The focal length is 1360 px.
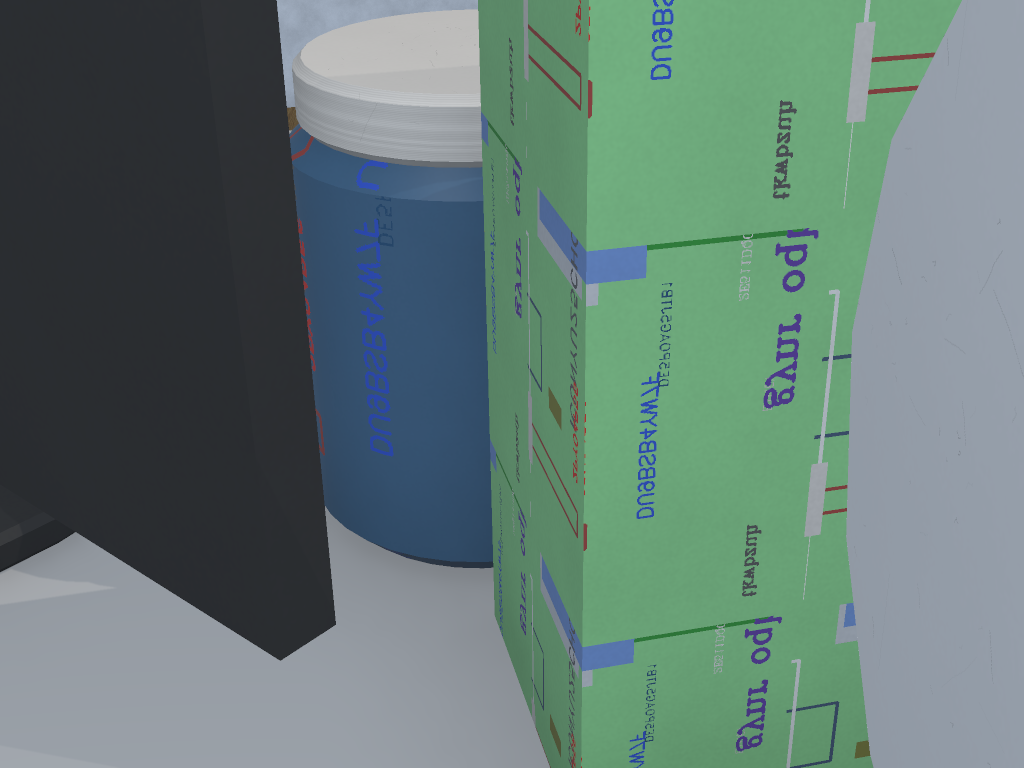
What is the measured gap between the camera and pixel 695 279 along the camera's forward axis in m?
0.193

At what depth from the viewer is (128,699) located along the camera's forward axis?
278 mm

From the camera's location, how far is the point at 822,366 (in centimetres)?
20.5

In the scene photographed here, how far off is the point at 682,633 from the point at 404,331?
95 millimetres

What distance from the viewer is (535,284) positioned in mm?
220

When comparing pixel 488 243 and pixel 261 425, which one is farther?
pixel 488 243

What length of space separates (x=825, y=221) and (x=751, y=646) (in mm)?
75

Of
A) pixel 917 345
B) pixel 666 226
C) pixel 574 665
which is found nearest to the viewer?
pixel 917 345

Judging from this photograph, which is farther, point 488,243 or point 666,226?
point 488,243

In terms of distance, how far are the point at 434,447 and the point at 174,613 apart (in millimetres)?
70

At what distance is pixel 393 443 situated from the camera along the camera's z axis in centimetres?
29.9

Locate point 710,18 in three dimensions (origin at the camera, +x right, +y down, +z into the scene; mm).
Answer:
(26, -47, 176)

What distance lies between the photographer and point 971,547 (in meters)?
0.116

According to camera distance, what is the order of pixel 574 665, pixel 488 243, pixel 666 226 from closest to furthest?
pixel 666 226 → pixel 574 665 → pixel 488 243

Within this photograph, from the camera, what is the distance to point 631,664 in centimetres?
22.3

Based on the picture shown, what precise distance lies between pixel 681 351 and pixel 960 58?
8.9cm

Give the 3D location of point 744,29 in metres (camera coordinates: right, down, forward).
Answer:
(0.030, -0.046, 0.178)

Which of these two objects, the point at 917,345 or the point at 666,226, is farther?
the point at 666,226

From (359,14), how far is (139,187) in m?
3.392

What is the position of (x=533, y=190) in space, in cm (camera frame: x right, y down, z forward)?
(0.3, -3.0, 21.3)

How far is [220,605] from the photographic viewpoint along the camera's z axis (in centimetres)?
14.9

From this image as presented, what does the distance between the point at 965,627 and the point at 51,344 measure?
101mm

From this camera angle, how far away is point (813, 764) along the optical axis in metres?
0.244
